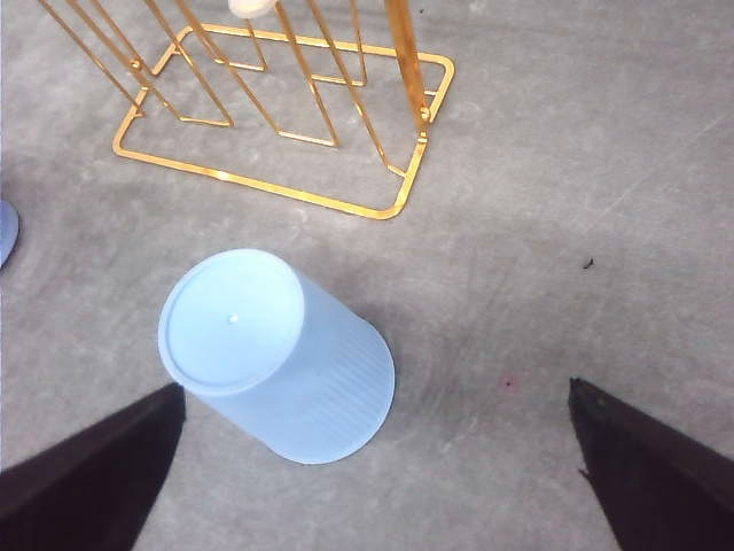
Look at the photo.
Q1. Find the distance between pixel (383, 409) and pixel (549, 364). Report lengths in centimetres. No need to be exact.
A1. Straight line: 9 centimetres.

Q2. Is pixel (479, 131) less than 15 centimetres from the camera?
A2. No

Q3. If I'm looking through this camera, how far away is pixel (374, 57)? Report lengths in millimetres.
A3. Its depth is about 375 millimetres.

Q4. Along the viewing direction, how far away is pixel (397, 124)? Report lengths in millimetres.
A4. It's 346 millimetres away.

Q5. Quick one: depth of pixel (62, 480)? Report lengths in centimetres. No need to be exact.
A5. 8 centimetres.

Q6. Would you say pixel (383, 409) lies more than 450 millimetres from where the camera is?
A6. No

